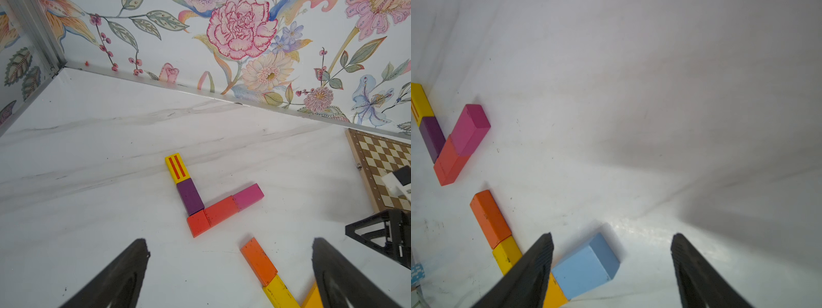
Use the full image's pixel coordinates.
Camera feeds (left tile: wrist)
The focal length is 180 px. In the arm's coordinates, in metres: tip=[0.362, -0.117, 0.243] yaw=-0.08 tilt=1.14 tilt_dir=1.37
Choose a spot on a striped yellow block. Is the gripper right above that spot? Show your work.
Striped yellow block: pixel (176, 168)
Going straight down, the gripper lands at: (193, 281)
Gap right in the image ≈ -0.052 m
Gap up in the image ≈ 0.164 m
Image right, in the arm's axes = (cos(yaw), sin(yaw)) = (cos(-0.08), sin(-0.08)) = (0.997, -0.080)
Image up, in the arm's axes = (-sin(yaw), cos(yaw)) = (0.080, 0.997)
Move = gap right × image right + gap up × image up = -0.052 × (0.997, -0.080) + 0.164 × (0.080, 0.997) = (-0.039, 0.168) m
Goal = tip + move = (0.362, -0.117) + (-0.039, 0.168) = (0.323, 0.051) m
Length of the move = √((-0.039)² + 0.168²) = 0.172 m
Lined up (within 0.02 m)? 0.172 ≥ 0.02, so no
